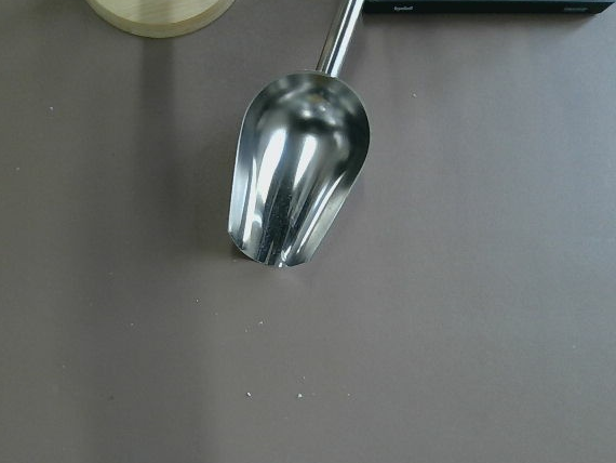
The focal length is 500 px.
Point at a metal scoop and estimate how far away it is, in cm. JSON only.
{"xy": [303, 146], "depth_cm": 38.5}
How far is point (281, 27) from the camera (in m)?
0.42
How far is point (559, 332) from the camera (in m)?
0.40
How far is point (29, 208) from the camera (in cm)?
40.3
